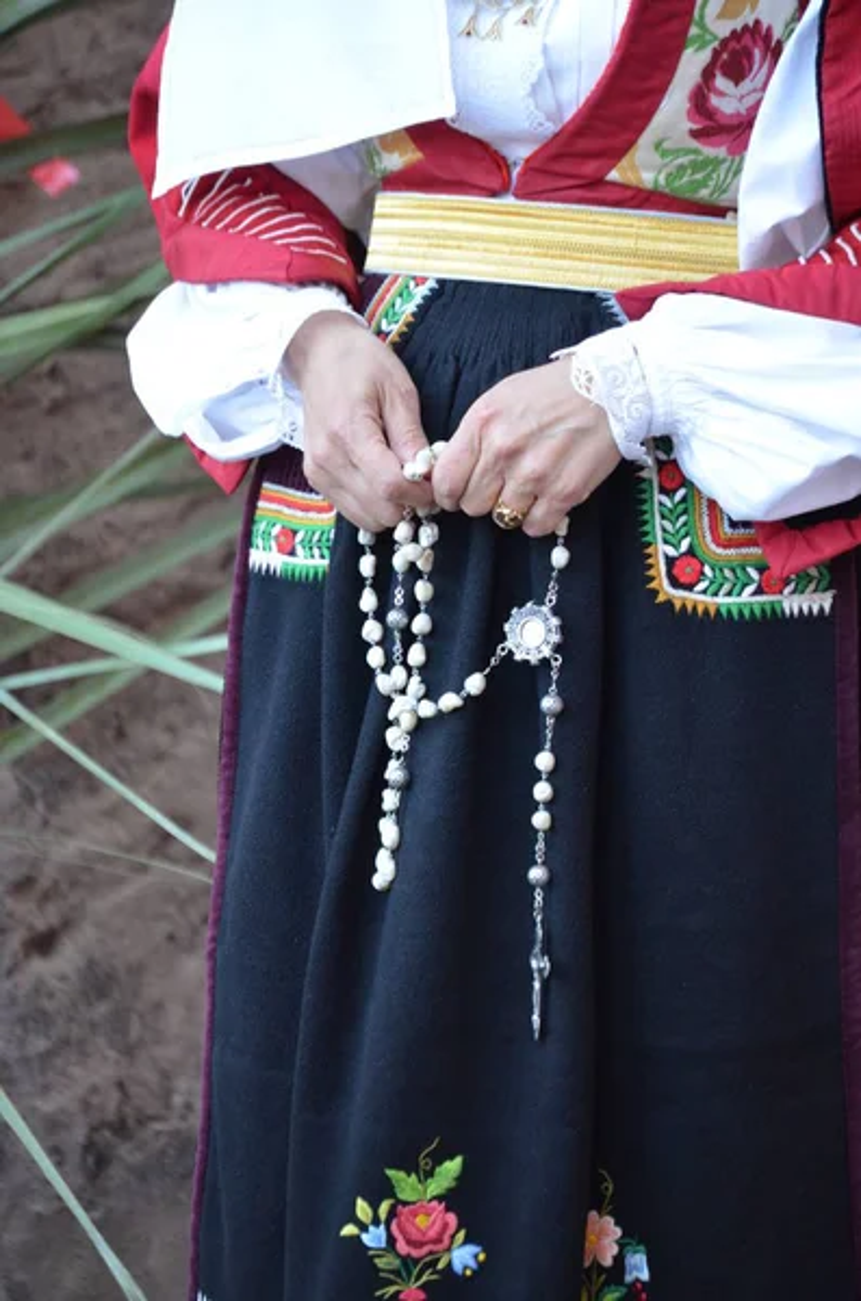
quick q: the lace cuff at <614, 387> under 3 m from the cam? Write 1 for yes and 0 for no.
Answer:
1
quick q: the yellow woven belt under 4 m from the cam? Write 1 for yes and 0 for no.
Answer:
1
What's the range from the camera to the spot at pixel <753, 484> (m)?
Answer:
1.44 m
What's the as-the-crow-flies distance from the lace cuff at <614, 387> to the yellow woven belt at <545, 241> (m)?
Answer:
0.16 m
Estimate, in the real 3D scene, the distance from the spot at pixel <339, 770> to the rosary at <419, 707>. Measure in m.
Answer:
0.10 m
